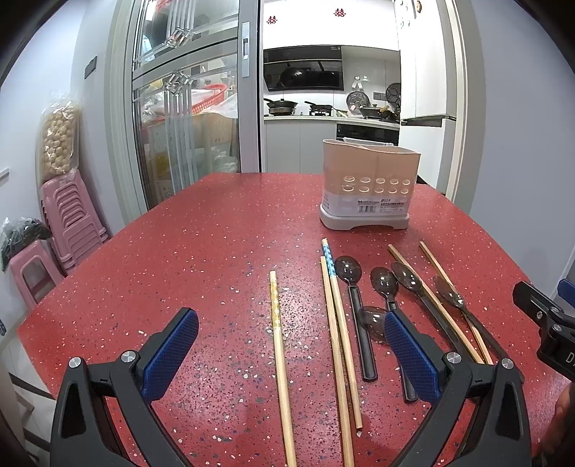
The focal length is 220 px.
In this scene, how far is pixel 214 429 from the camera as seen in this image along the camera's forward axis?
0.10 m

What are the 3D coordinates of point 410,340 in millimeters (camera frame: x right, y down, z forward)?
(50, 39, 76)

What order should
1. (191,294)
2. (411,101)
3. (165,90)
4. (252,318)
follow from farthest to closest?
(411,101) > (165,90) > (191,294) > (252,318)

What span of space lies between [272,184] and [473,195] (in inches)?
23.18

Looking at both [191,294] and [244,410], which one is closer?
[244,410]

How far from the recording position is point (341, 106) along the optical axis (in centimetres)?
202.6

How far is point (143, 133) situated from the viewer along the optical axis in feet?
2.56

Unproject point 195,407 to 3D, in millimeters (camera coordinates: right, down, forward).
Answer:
(-67, 114, 115)

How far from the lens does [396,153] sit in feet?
0.89

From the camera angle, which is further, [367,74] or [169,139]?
[367,74]

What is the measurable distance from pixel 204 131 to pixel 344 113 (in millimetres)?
1838

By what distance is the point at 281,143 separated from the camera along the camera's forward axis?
1.98 m

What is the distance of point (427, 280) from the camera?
0.747 ft

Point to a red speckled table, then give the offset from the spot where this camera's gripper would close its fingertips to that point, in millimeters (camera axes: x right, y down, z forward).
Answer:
[201, 251], offset (-121, -26, 158)

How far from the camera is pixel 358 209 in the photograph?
32.2 cm

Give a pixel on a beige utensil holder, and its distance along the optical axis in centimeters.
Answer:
(368, 189), 30.5 centimeters

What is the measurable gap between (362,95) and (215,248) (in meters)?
2.43

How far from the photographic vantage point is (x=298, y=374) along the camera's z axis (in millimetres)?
144

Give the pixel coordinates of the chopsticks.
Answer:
(279,355)

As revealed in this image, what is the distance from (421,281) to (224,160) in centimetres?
84.8
